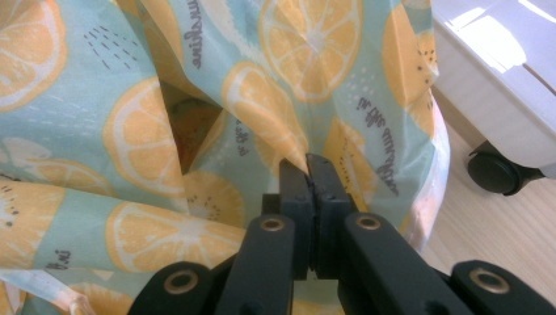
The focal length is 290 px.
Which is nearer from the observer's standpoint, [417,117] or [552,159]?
[417,117]

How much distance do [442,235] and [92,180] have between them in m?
0.20

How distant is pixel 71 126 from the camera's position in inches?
3.22

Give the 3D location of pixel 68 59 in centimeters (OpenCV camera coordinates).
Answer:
(-5.9, -2.8, 8.0)

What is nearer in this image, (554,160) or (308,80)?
(308,80)

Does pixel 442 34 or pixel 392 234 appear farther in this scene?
pixel 442 34

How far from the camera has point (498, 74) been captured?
0.15m

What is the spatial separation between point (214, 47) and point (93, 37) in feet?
0.11

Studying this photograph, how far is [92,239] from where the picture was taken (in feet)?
0.26

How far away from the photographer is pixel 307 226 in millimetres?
76

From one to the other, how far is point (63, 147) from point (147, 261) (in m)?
0.04

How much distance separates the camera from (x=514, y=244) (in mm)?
195

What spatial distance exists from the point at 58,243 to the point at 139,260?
0.02m

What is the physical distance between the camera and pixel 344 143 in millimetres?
103

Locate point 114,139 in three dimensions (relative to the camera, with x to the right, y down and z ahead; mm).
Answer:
(-49, -5, 85)

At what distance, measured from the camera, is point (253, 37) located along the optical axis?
0.344ft

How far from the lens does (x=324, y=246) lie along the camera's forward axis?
77 millimetres
